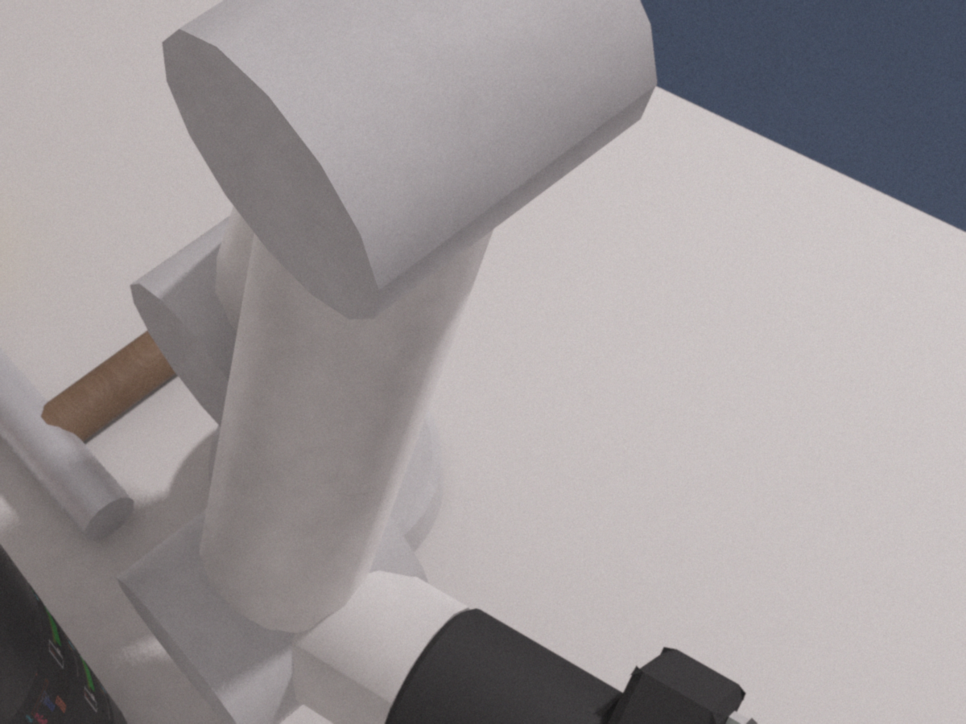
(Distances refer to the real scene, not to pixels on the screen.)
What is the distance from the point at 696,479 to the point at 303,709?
0.687ft

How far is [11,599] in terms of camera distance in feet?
1.70

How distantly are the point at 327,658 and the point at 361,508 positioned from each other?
0.09 metres

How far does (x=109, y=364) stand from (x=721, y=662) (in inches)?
12.40

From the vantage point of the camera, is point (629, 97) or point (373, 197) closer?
point (373, 197)

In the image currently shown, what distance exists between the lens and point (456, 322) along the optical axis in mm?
442

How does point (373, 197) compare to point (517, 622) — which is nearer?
point (373, 197)

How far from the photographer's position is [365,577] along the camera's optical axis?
57.3 cm

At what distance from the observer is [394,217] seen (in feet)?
1.14

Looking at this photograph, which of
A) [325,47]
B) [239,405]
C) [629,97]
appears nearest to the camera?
[325,47]

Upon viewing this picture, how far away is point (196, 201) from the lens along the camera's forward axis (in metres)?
0.83

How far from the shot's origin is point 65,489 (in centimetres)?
72.3

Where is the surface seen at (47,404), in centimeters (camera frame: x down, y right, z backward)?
(2.0, -20.3, -74.6)

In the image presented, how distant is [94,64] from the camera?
0.87 m

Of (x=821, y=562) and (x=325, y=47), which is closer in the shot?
(x=325, y=47)

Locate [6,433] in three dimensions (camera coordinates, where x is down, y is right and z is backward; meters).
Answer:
(0.033, -0.221, -0.741)

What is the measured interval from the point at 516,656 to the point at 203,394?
158 millimetres

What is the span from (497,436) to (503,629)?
19.9cm

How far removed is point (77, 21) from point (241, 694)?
1.547 ft

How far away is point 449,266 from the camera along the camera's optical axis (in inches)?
15.91

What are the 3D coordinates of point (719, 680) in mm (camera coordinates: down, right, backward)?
(111, 82, -556)

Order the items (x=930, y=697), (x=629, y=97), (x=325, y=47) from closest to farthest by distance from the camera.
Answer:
(x=325, y=47) → (x=629, y=97) → (x=930, y=697)

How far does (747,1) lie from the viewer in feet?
6.40
